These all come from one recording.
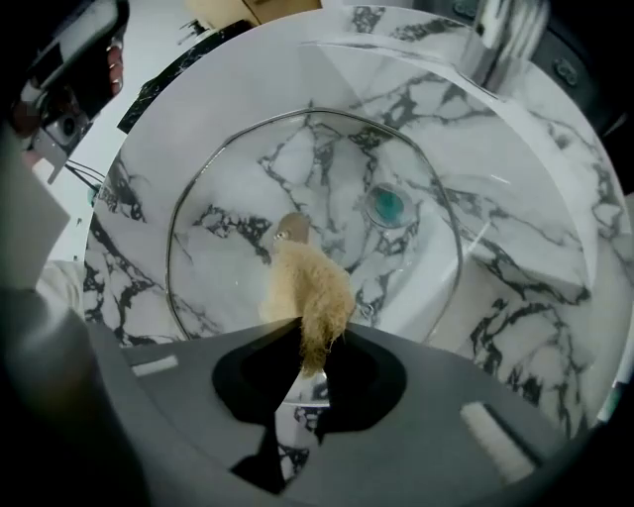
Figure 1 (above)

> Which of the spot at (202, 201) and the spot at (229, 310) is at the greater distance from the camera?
spot at (202, 201)
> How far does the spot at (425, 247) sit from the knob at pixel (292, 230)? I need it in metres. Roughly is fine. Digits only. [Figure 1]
0.16
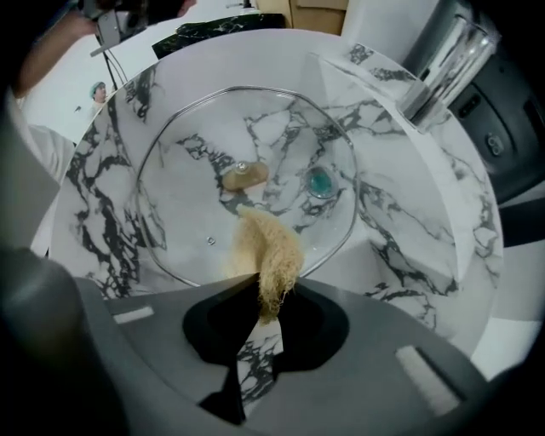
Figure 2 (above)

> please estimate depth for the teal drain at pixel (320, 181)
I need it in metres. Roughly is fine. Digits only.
0.20
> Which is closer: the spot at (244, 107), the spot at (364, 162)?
spot at (364, 162)
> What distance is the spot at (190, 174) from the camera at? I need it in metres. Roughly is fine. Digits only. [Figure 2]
0.20
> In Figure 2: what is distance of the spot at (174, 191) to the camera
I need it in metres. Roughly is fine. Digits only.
0.20
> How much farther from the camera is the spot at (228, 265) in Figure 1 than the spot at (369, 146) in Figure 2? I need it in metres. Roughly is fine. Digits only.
0.06
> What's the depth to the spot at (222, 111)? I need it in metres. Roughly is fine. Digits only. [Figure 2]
0.21
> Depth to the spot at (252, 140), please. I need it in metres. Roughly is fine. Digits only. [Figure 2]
0.22
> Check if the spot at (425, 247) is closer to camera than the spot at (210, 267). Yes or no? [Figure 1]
yes
